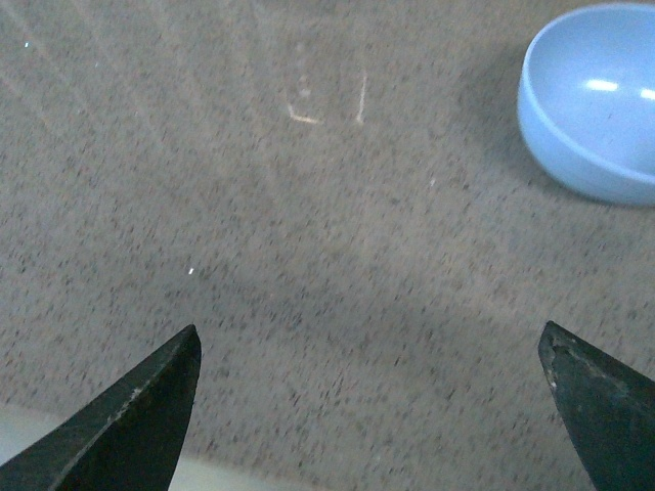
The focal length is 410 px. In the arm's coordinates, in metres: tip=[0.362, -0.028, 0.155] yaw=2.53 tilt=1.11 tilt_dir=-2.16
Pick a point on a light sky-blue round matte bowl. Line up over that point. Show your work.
Light sky-blue round matte bowl: pixel (587, 76)
Going straight down, the gripper lands at: (349, 428)
Offset right in the image ≈ 0.163 m
Offset up in the image ≈ 0.215 m
Image right, in the arm's axes = (cos(yaw), sin(yaw)) = (cos(2.53), sin(2.53)) = (-0.819, 0.574)
Image up, in the arm's axes = (-sin(yaw), cos(yaw)) = (-0.574, -0.819)
Move = offset right × image right + offset up × image up = 0.163 × (-0.819, 0.574) + 0.215 × (-0.574, -0.819) = (-0.257, -0.083) m
Goal = tip + move = (0.362, -0.028) + (-0.257, -0.083) = (0.105, -0.111) m
Distance to move = √((-0.257)² + (-0.083)²) = 0.270 m
Lined up before moving (within 0.02 m)? 0.270 ≥ 0.02, so no
